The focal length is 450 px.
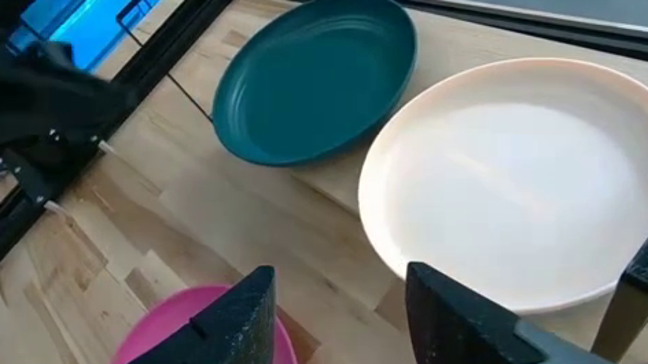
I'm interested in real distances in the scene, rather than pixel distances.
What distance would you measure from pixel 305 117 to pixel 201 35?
352 millimetres

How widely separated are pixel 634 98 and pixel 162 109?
54.0 cm

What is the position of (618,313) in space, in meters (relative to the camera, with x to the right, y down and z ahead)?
(0.100, 0.045, 0.153)

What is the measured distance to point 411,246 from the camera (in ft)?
0.951

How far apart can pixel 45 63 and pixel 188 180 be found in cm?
26.6

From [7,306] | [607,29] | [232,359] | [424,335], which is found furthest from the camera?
[7,306]

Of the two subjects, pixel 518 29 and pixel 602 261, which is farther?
pixel 518 29

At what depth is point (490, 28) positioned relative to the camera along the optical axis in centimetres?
40.8

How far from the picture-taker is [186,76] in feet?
2.112

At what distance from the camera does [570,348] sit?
0.066m

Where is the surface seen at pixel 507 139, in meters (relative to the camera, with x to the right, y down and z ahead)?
(0.128, -0.030, 0.321)

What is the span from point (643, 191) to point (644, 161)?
2.1 cm

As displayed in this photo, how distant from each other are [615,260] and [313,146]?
0.242 meters

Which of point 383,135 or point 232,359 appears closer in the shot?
point 232,359

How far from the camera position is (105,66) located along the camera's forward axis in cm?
73.8

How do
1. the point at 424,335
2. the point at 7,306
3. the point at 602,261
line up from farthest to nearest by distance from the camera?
the point at 7,306, the point at 602,261, the point at 424,335

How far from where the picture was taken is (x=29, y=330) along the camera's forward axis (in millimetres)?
490

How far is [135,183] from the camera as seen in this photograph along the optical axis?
0.557 meters

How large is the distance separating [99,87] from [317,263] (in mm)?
221

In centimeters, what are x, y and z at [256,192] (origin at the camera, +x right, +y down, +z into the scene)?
(-7.2, 1.2, 46.5)

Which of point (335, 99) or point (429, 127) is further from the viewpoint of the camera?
point (335, 99)

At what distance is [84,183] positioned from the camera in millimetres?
602

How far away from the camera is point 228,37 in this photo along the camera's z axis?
650 millimetres
